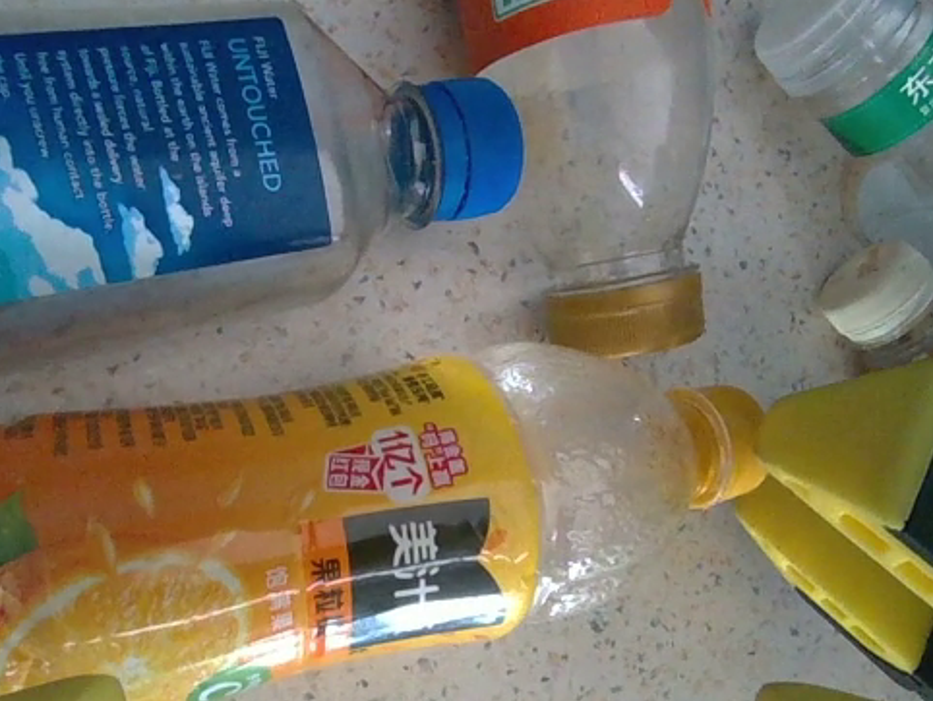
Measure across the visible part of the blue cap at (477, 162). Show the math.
Real size ≈ 2.9 cm
Edges: (468, 77), (483, 216)
Size in the image = √((483 - 468)² + (216 - 77)²) = 140 px
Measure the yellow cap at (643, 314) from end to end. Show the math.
Real size ≈ 3.8 cm
Edges: (549, 332), (701, 304)
Size in the image = √((701 - 549)² + (332 - 304)²) = 155 px
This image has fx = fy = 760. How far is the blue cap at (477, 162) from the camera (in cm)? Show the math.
Depth = focal length · real size / size in the image = 760 · 2.9 / 140 = 15.7 cm
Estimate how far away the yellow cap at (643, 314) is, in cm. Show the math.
Depth = focal length · real size / size in the image = 760 · 3.8 / 155 = 18.6 cm
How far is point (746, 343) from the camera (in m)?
0.247
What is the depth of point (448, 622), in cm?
14.4
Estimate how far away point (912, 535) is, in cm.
12.8
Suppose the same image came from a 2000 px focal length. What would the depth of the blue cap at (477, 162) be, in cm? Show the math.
Depth = focal length · real size / size in the image = 2000 · 2.9 / 140 = 41.4 cm
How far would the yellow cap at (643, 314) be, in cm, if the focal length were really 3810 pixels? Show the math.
Depth = focal length · real size / size in the image = 3810 · 3.8 / 155 = 93.4 cm
